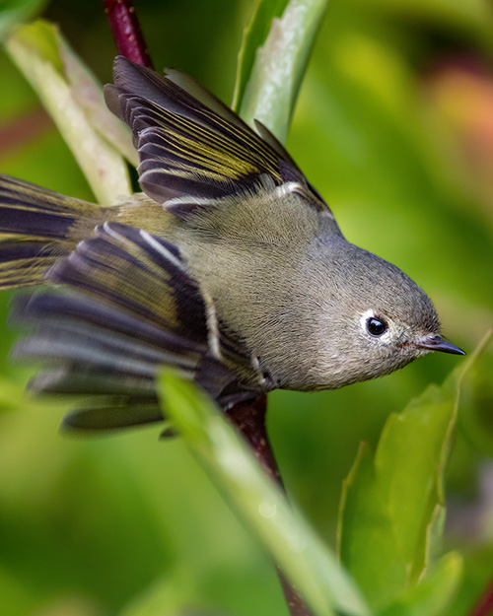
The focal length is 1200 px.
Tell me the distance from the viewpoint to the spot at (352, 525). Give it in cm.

Depth: 17.8 centimetres.

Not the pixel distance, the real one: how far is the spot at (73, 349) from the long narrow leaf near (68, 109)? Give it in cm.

About 5.8 centimetres.

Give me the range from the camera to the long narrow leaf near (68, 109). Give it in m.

Maybe 0.206 metres.

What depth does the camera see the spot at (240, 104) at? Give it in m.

About 0.204 metres from the camera.

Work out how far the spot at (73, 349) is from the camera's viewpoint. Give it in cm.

Close to 16.5 centimetres.

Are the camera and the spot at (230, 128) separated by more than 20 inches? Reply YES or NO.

NO.

